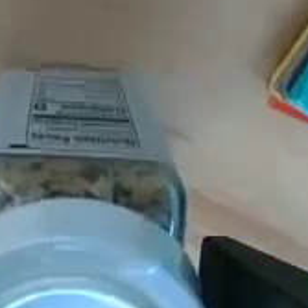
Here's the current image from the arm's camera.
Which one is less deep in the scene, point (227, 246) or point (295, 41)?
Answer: point (227, 246)
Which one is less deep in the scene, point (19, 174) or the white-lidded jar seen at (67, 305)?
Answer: white-lidded jar seen at (67, 305)
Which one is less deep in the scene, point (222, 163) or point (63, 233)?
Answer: point (63, 233)
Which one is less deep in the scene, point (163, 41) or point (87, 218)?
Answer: point (87, 218)
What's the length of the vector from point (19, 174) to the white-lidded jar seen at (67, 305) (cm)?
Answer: 3.0
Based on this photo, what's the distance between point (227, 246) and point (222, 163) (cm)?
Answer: 9.7
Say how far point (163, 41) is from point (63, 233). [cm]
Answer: 10.7
